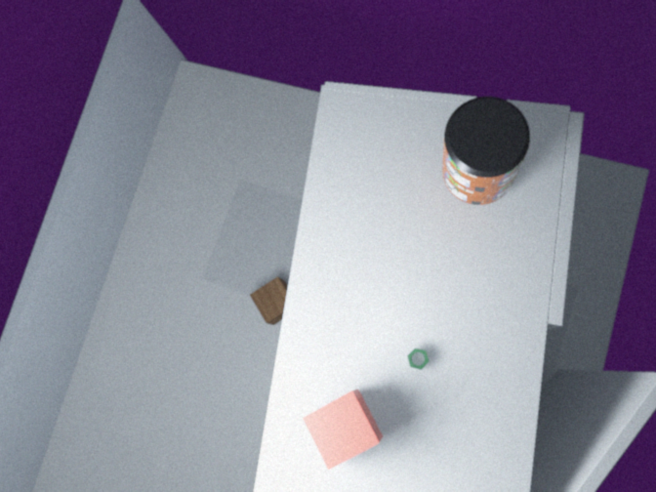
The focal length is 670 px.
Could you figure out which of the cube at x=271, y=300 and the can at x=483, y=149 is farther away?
The cube is more distant.

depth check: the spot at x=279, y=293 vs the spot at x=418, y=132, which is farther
The spot at x=279, y=293 sits farther back.

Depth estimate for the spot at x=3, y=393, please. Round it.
Somewhere near 1.09 metres.

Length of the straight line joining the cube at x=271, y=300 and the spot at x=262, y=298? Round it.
That's roughly 0.02 metres.

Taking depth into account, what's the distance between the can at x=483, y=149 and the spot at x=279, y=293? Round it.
I get 0.68 metres.

